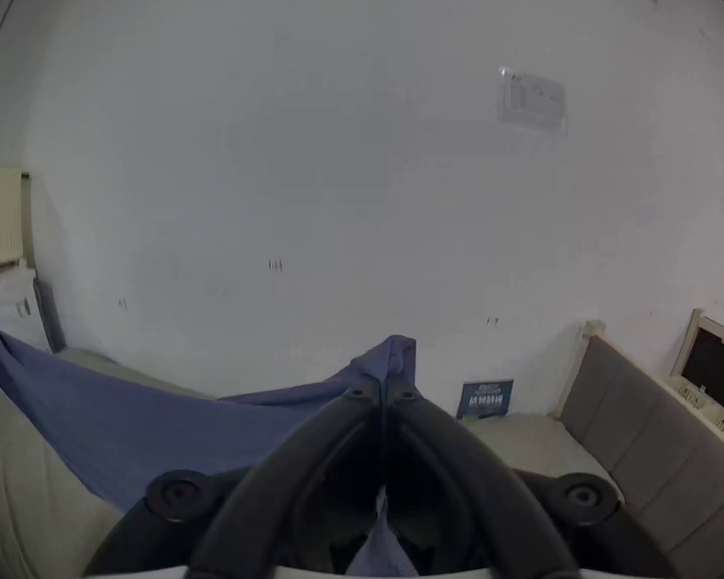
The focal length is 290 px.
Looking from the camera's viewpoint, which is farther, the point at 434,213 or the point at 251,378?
the point at 251,378

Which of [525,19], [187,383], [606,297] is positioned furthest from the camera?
[187,383]

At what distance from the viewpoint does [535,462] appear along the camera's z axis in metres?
0.607

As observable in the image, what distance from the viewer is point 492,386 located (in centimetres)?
83.2

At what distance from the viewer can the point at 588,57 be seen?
19.18 inches

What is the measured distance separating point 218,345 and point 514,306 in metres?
0.889

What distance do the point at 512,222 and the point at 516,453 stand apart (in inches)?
25.49

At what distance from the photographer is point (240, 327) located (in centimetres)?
80.5

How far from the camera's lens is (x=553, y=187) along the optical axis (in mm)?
636

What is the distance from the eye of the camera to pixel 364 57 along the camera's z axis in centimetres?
56.7

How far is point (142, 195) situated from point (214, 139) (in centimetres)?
31.7

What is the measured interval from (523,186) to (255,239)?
72.5 centimetres

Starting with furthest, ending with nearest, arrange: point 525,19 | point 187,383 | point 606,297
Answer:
point 187,383 → point 606,297 → point 525,19

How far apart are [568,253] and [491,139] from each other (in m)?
0.400

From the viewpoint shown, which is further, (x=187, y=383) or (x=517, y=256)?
(x=187, y=383)

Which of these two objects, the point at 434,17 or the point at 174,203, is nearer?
the point at 434,17

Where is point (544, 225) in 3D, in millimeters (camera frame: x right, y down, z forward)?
(500, -164, 671)

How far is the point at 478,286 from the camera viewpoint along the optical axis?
73.3 centimetres

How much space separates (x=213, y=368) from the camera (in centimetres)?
85.8

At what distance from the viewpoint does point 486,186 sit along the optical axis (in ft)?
2.139

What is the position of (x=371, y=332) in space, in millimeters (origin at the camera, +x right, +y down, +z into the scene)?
(25, 118, 787)

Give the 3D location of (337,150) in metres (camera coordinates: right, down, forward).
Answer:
(-0.065, -0.336, 0.648)

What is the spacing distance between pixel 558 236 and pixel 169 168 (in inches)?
45.03
